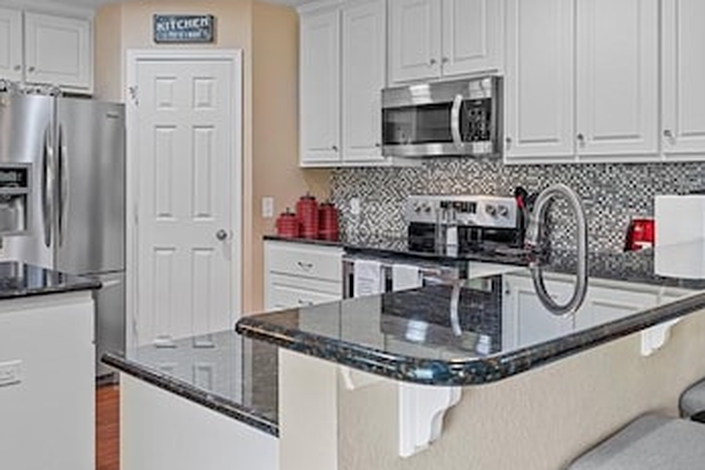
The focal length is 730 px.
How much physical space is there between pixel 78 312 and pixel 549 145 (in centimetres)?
233

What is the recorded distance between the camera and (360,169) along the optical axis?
4.99m

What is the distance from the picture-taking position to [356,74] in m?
4.50

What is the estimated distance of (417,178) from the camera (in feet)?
15.2

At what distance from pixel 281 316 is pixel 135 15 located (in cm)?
399

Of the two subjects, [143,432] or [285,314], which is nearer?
[285,314]

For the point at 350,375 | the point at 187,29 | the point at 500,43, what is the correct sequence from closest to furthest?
the point at 350,375 → the point at 500,43 → the point at 187,29

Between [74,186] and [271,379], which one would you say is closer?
[271,379]

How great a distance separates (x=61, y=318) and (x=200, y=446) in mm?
1351

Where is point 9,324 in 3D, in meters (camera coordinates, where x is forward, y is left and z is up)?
(2.43, 1.16, -0.30)

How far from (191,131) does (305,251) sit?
1082 millimetres

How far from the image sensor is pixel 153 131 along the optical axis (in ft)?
15.1

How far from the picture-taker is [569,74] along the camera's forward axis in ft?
11.6

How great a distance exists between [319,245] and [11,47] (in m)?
2.31

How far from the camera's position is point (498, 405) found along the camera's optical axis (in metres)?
1.33

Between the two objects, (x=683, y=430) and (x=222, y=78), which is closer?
(x=683, y=430)

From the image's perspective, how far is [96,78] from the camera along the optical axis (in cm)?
477

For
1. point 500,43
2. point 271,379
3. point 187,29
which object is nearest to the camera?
point 271,379

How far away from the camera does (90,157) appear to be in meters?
4.40

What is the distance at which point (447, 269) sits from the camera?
3.75m

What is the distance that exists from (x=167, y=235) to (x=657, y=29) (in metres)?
3.05

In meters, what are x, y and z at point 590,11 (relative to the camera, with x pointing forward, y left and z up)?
(3.43, -1.13, 1.07)

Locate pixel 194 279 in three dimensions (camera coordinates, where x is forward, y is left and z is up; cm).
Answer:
(465, 102, -28)
